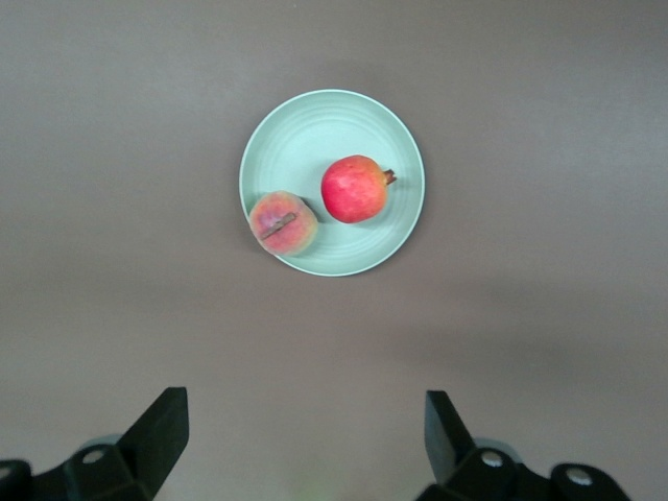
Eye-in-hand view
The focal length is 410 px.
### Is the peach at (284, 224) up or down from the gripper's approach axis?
Up.

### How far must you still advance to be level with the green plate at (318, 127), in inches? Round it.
14in.

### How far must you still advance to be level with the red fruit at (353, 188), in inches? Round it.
11in.

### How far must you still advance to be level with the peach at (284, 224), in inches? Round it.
12in.

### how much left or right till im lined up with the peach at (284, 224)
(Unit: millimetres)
Left by 47mm.

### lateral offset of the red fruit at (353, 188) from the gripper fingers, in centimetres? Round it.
Right by 3cm.

